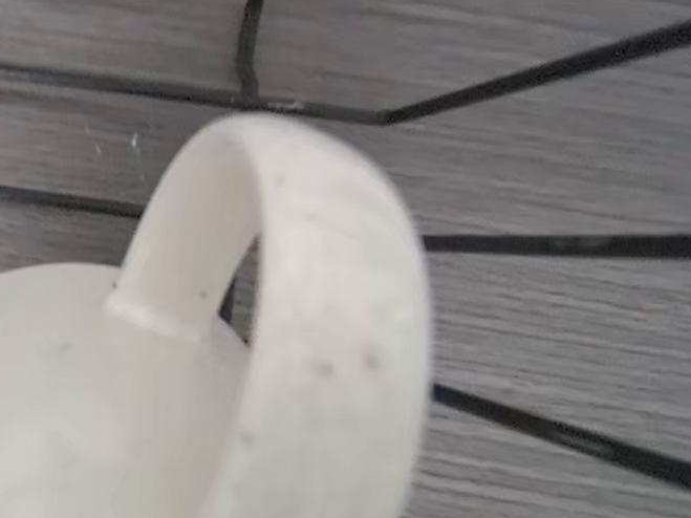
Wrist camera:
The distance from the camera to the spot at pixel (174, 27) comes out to 18 centimetres.
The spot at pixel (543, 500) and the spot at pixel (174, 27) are 15 centimetres apart.
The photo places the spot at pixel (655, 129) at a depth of 22 centimetres.
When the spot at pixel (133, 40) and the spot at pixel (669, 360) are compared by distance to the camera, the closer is the spot at pixel (133, 40).
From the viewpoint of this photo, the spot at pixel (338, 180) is 6 centimetres away.
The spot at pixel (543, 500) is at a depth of 21 centimetres.
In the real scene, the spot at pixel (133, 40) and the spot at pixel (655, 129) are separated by 14 centimetres, point to point.
